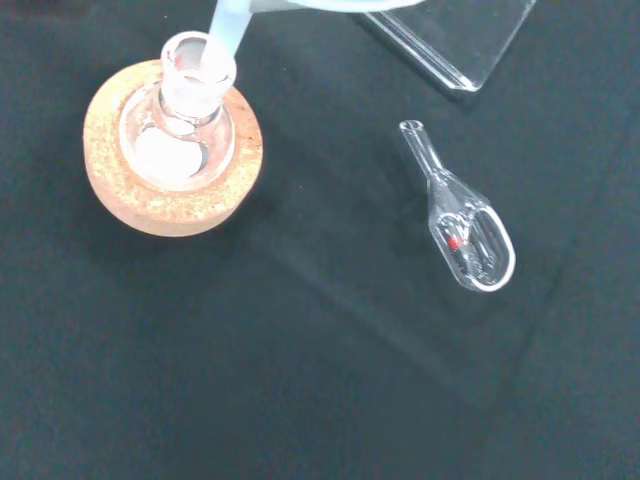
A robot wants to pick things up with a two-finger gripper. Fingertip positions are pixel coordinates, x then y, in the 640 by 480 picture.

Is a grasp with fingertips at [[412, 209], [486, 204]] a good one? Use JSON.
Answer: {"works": true}

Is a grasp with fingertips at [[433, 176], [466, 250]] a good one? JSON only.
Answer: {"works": false, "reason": "too_narrow"}

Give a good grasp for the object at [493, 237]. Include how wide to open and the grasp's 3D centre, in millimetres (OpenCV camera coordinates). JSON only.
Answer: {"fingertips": [[402, 223], [471, 171]], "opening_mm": 59, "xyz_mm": [66, -26, 350]}

